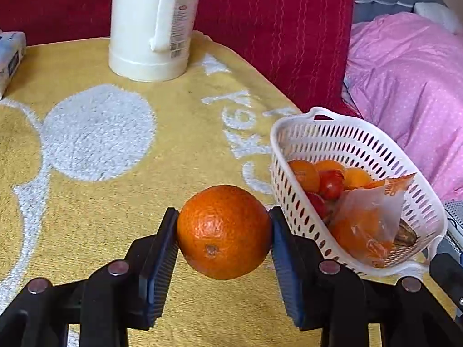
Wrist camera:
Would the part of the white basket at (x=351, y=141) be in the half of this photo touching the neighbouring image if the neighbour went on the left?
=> No
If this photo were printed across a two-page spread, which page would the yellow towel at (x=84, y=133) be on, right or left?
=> Left
